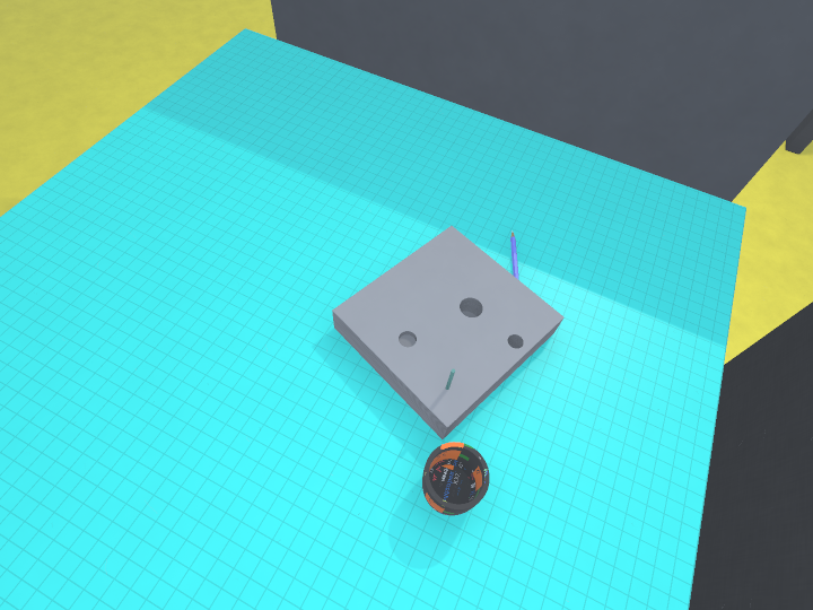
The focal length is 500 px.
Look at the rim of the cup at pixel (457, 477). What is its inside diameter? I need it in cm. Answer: 5.1
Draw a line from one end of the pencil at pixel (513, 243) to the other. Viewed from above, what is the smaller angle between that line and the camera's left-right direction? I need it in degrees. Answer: 87
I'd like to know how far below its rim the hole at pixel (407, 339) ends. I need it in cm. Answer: 0.8
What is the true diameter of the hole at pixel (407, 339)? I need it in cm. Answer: 2.0
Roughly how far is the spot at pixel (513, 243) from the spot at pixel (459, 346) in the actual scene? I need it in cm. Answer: 20.0
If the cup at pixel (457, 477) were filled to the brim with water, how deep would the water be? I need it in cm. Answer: 5.2
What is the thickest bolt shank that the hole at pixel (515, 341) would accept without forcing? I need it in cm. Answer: 1.8
